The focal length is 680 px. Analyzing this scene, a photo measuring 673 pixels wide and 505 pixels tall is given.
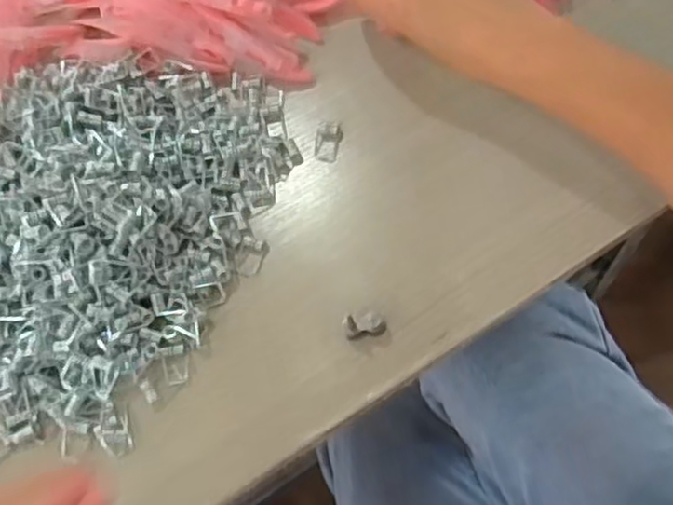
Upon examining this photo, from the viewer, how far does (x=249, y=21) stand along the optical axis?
46.1 centimetres

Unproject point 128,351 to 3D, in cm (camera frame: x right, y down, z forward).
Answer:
(-11.5, 5.7, 40.7)

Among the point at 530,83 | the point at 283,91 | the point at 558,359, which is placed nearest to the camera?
the point at 530,83

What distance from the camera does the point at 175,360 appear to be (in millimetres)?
411

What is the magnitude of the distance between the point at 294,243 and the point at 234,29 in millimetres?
151

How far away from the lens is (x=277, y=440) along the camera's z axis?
15.35 inches

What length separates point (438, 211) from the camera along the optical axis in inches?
16.22

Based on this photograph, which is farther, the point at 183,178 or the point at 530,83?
the point at 183,178

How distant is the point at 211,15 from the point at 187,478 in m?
0.289

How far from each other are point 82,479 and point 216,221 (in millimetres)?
171

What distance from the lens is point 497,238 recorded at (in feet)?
1.310

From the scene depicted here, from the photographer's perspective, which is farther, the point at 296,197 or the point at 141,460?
the point at 296,197

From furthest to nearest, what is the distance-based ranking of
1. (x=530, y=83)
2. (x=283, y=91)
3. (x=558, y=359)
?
1. (x=283, y=91)
2. (x=558, y=359)
3. (x=530, y=83)

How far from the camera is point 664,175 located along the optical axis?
34.1 centimetres

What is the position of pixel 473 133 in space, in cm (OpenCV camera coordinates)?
(8.8, -7.5, 42.4)

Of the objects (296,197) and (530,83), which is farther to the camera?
(296,197)

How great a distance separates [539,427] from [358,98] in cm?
24.3

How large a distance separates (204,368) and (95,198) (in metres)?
0.114

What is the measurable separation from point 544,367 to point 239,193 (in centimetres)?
22.2

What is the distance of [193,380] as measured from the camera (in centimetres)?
41.0

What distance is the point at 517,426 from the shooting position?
0.428 meters

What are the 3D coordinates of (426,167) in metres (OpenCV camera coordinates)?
(0.058, -0.053, 0.423)

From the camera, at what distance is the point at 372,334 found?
1.295ft
